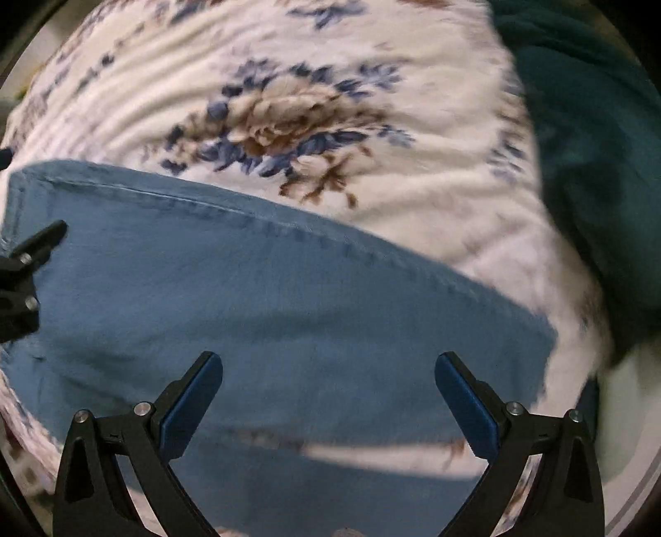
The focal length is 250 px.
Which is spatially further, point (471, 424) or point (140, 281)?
point (140, 281)

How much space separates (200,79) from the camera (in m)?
0.189

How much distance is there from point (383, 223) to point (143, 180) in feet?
0.807

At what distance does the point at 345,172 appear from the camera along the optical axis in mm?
212

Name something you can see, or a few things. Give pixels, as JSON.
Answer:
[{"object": "floral blanket", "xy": [289, 103]}]

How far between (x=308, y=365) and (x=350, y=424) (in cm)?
7.4

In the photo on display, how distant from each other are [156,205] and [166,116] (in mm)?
107

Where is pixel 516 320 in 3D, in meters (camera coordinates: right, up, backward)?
(0.203, -0.044, -0.220)

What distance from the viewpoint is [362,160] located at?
21.1 cm

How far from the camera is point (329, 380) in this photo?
0.215m

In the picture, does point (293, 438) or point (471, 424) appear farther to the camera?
point (293, 438)

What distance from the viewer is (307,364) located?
0.700ft

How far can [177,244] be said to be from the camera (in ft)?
0.666

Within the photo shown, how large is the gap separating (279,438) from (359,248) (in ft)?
0.641

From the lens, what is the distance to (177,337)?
8.09 inches

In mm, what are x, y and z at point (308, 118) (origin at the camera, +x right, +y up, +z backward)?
(-20, 153, -207)

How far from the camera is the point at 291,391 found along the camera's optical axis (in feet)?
0.695
